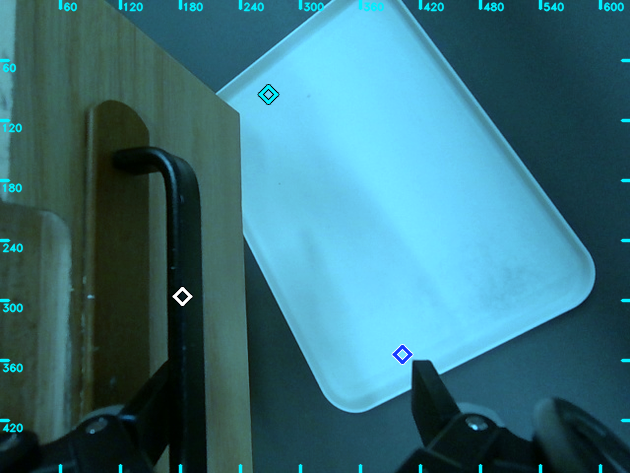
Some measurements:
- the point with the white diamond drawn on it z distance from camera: 131 millimeters
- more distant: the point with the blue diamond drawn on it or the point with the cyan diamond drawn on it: The point with the cyan diamond drawn on it
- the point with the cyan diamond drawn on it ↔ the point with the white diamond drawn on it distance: 357 millimeters
